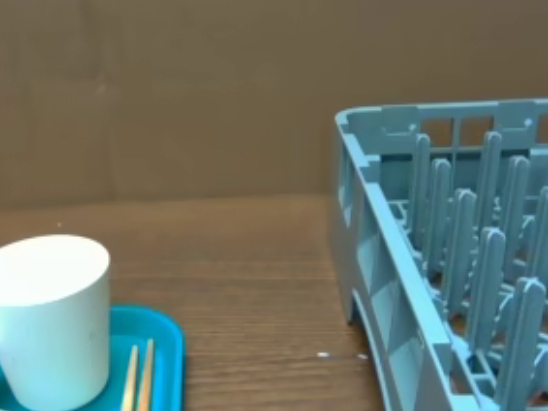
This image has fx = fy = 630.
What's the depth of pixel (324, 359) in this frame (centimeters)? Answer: 39.9 cm
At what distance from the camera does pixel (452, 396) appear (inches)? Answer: 8.6 in
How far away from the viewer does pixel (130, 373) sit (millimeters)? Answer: 378 mm
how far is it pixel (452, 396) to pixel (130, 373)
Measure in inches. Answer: 8.7 in
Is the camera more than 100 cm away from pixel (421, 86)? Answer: no
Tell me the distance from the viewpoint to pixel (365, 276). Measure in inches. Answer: 15.2 in
